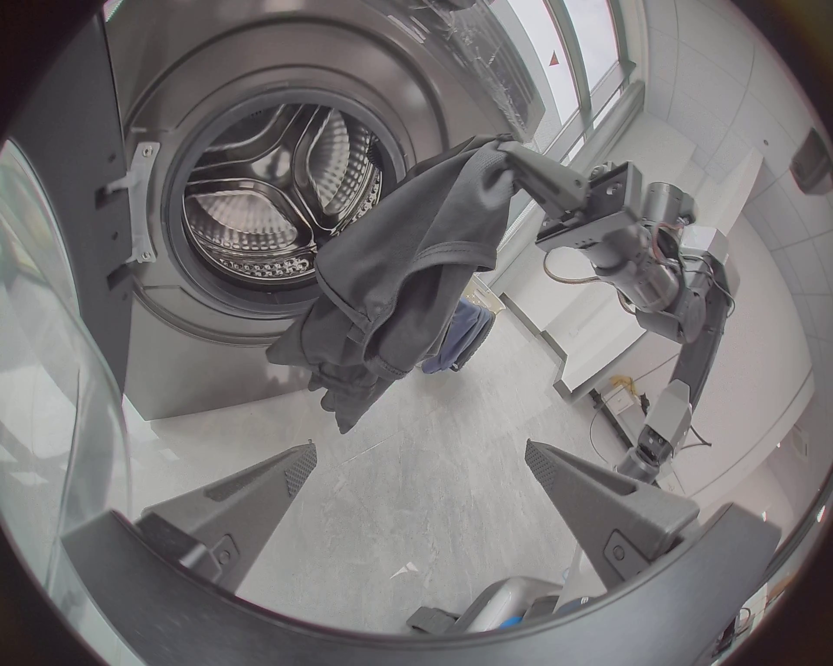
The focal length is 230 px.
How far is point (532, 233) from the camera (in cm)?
183.4
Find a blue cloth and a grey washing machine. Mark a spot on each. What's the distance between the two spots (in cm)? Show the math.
Blue cloth: pixel (470, 318), depth ~ 72.4 cm
Grey washing machine: pixel (299, 158), depth ~ 38.1 cm
Gap in the image plane ~ 54.4 cm
Depth gap = 72.4 - 38.1 = 34.3 cm
Total distance = sqrt(gap in the image plane**2 + depth gap**2) = sqrt(54.4**2 + 34.3**2) = 64.3 cm
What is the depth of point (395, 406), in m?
0.734
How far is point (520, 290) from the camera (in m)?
2.206
